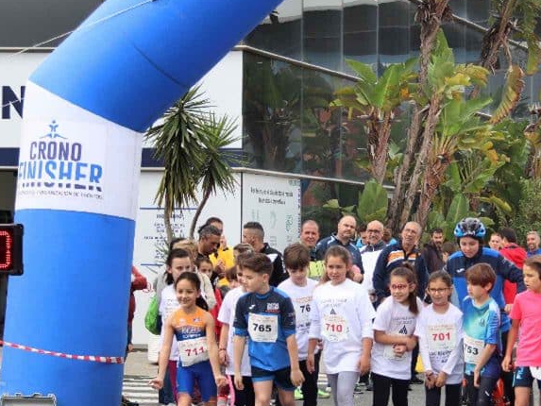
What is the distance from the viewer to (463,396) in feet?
45.9

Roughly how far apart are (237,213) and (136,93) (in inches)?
493

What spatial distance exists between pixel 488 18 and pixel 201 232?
21.5 meters

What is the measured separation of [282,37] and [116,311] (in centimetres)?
1427

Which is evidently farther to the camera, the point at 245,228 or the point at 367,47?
the point at 367,47

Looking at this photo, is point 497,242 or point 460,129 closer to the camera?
point 497,242

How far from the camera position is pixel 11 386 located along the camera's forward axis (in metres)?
11.6

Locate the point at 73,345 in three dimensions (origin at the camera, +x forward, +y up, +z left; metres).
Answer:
(11.47, -1.07, 1.48)

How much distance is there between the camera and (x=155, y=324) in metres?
13.6

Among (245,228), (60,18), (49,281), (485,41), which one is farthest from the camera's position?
(485,41)

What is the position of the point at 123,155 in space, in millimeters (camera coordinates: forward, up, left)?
(11691, 369, 1134)

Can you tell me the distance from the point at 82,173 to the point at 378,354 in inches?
104

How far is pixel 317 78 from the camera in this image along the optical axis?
26.8 meters

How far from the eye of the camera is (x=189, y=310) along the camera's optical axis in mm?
11656

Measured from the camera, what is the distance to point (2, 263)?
9991 mm

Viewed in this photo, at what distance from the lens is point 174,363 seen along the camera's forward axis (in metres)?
14.1

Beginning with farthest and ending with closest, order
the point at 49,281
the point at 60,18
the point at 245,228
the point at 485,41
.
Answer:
the point at 485,41 > the point at 60,18 > the point at 245,228 > the point at 49,281

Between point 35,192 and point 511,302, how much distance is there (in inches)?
167

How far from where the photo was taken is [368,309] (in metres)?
11.5

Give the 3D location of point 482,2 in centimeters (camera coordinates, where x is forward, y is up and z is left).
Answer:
(3488, 471, -498)

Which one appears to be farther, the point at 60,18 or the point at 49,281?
the point at 60,18

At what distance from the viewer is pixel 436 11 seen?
87.6 ft

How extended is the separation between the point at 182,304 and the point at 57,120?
1.71 m
